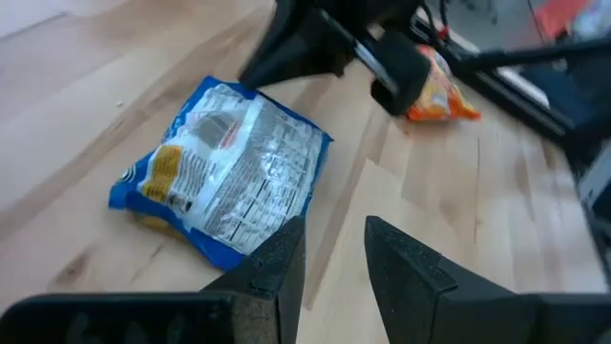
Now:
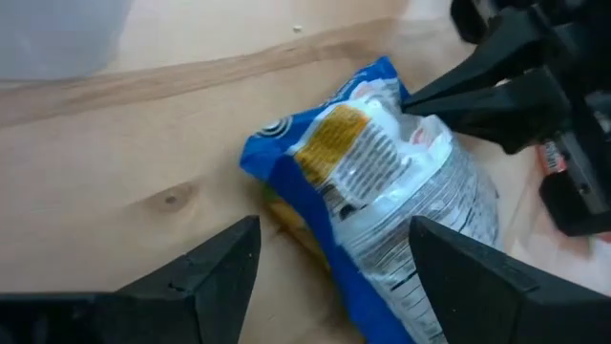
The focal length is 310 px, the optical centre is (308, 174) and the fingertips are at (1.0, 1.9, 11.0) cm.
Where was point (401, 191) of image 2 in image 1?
[214, 183]
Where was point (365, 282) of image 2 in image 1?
[215, 241]
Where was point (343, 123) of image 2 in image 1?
[166, 158]
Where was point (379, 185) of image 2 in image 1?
[202, 184]
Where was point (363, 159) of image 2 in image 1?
[188, 172]
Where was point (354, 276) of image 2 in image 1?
[209, 241]
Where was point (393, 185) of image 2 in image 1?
[209, 180]
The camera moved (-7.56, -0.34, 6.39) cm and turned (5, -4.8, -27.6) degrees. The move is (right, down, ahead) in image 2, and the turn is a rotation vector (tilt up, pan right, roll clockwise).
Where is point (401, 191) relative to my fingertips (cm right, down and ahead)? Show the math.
Match in image 1: (214, 183)
Lens distortion: small
Without the rotation = (214, 183) rotated by (-5, 4.8, 27.6) degrees = (241, 171)
Shift in x = 241 − 401 = -160 px
Pixels from centre = 241 − 308 = -67 px
Depth = (focal length × move right − pixels from centre × move ahead) ÷ shift = (310 × (-7.56) − (-67) × 6.39) ÷ (-160) = (-2343.6 − (-428.13)) ÷ (-160) = -1915.47 ÷ (-160) = 12.0 cm
Right of the camera = (x − centre x) × depth ÷ focal length = (401 − 308) × 12.0 ÷ 310 = 3.6 cm
Down from the camera = (y − centre y) × depth ÷ focal length = (191 − 174) × 12.0 ÷ 310 = 0.7 cm
Offset = (right, down, depth) − fingertips = (3.6, 0.7, 12.0) − (1.0, 1.9, 11.0) = (2.6, -1.2, 1.0) cm
Is that point where the fingertips would close? maybe
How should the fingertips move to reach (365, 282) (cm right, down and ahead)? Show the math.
Match in image 1: (215, 241)
Lens distortion: small
Without the rotation = (215, 241) rotated by (-5, 4.8, 27.6) degrees = (214, 222)
Shift in x = 214 − 365 = -151 px
Pixels from centre = 214 − 308 = -94 px
Depth = (focal length × move right − pixels from centre × move ahead) ÷ shift = (310 × (-7.56) − (-94) × 6.39) ÷ (-151) = (-2343.6 − (-600.66)) ÷ (-151) = -1742.94 ÷ (-151) = 11.5 cm
Right of the camera = (x − centre x) × depth ÷ focal length = (365 − 308) × 11.5 ÷ 310 = 2.1 cm
Down from the camera = (y − centre y) × depth ÷ focal length = (282 − 174) × 11.5 ÷ 310 = 4.0 cm
Offset = (right, down, depth) − fingertips = (2.1, 4.0, 11.5) − (1.0, 1.9, 11.0) = (1.1, 2.1, 0.5) cm
Is that point where the fingertips would close? no
